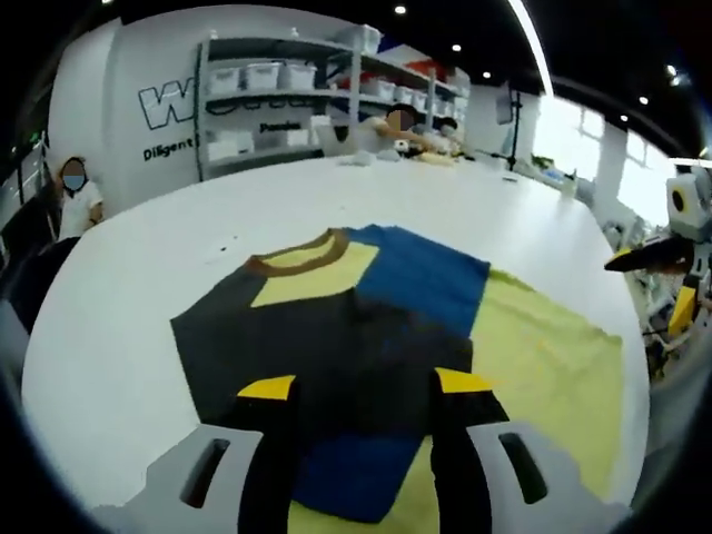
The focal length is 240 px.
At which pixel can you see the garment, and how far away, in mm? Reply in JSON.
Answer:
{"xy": [367, 310], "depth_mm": 206}

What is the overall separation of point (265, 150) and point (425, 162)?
4.638 feet

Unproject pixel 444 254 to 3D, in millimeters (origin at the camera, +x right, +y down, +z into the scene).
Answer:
(107, -15, 291)

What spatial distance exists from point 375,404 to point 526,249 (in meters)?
0.371

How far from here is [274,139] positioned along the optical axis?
226.9 centimetres

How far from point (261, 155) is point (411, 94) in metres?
2.211

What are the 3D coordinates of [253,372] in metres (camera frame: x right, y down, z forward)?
(-0.077, 0.076, 0.145)

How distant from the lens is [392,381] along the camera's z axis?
0.148m

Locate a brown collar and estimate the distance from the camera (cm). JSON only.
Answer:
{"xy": [300, 258], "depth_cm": 27.0}

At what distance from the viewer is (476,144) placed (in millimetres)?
4599

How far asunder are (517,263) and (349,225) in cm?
27.0

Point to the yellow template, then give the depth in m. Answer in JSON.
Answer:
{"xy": [545, 367], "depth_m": 0.151}

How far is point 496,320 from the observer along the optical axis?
0.663ft

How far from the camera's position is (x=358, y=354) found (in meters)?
0.168

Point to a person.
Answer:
[75,195]

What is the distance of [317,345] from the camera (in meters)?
0.172

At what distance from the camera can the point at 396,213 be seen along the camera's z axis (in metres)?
0.424

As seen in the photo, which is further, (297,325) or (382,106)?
(382,106)

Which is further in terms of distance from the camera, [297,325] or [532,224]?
[532,224]

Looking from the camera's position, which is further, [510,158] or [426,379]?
[510,158]

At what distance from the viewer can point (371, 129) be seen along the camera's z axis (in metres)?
1.294
